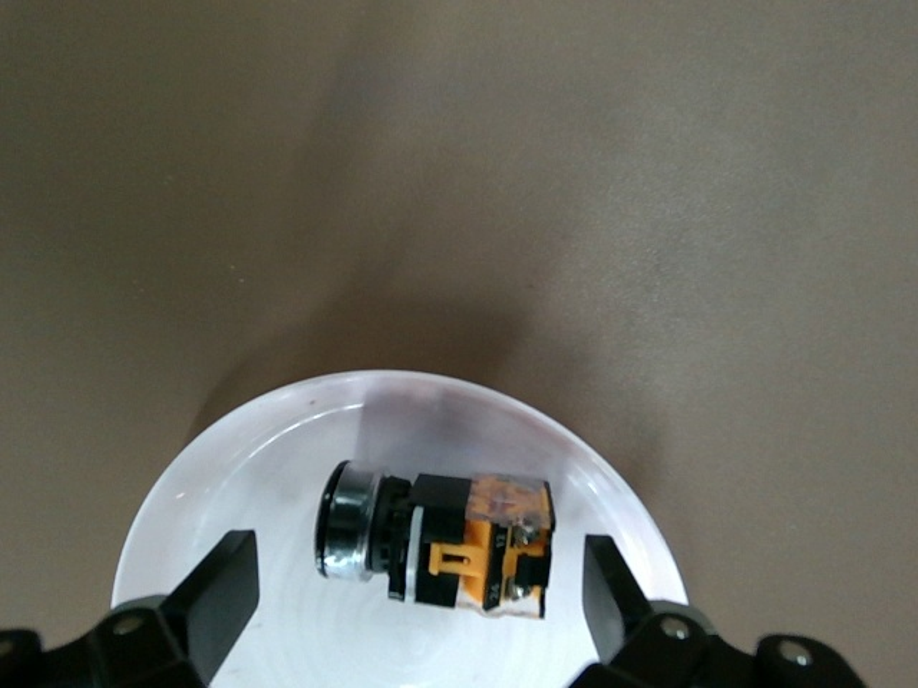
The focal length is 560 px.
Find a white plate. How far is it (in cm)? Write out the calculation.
Pixel: (256, 469)
Opposite edges: (131, 529), (657, 529)
Apparent size = 657 - 131 = 526 px
Actual size ~ 16.9 cm
Depth = focal length * actual size / apparent size = 560 * 16.9 / 526 = 18.0 cm
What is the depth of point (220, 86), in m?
0.179
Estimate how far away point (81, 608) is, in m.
0.204
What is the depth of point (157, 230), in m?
0.186
